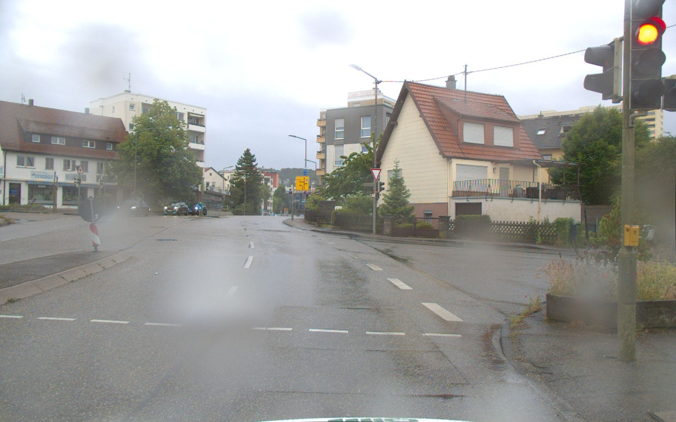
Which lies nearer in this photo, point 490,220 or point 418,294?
point 418,294

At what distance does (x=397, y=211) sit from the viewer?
32.1 meters

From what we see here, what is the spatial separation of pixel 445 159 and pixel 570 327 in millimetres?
26577

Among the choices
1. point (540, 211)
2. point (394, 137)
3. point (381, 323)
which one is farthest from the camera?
point (394, 137)

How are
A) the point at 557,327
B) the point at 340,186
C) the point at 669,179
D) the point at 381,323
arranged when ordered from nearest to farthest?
1. the point at 557,327
2. the point at 381,323
3. the point at 669,179
4. the point at 340,186

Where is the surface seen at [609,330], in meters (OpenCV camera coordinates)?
(3.10, 1.36, 6.64)

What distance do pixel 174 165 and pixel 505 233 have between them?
54138 millimetres

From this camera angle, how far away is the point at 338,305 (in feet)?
29.2

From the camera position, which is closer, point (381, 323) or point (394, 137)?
point (381, 323)

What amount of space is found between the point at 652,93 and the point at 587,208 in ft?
128

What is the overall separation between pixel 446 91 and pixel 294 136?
28.0 meters

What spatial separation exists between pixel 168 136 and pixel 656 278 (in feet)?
230

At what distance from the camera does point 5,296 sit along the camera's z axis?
27.0 ft

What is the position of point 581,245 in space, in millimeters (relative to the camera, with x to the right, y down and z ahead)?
(3333, 505, 7948)

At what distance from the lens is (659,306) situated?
6642mm

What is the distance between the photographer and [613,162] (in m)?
32.0

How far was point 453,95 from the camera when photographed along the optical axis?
37153 mm

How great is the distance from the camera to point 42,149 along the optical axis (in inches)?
2775

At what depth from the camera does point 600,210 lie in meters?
40.9

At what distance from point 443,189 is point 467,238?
5641 millimetres

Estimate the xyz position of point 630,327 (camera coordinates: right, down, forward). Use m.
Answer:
(2.79, 1.11, 5.52)

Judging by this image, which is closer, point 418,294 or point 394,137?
point 418,294

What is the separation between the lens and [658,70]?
5275 millimetres
